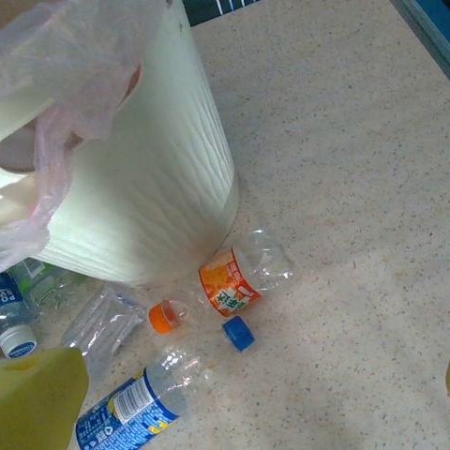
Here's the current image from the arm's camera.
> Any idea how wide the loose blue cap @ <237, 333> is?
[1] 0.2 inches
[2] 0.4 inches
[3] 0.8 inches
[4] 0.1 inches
3
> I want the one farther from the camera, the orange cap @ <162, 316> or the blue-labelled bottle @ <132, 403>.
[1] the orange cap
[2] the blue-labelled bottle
1
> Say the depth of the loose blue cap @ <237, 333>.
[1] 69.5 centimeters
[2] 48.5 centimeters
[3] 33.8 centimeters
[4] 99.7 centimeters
3
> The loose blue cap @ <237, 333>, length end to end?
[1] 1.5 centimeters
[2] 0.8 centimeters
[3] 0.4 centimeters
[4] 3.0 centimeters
4
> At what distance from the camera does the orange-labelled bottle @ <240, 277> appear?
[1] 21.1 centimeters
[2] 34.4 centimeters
2
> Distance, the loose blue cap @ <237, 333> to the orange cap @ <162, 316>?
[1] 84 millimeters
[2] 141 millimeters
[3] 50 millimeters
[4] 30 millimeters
1
